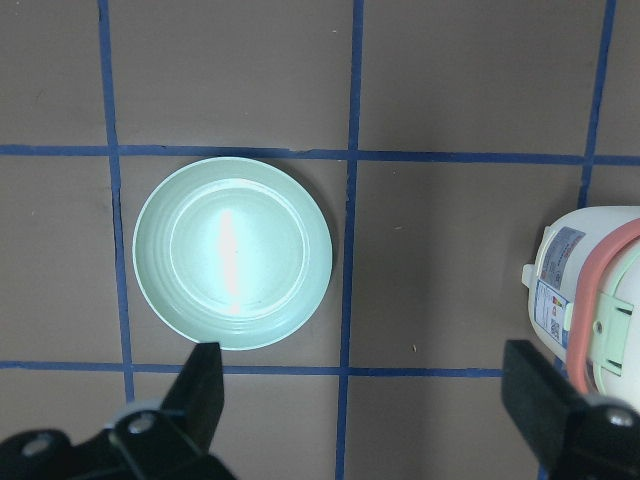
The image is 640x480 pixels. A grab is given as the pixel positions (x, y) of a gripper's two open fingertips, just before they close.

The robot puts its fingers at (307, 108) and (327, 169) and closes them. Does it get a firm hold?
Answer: No

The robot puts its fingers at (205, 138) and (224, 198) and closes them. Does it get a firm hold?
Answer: Yes

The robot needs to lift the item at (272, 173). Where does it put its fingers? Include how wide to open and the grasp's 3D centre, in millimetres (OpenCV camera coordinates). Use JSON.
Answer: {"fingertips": [[156, 175], [188, 207]], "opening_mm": 46, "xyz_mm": [-155, -49, 475]}

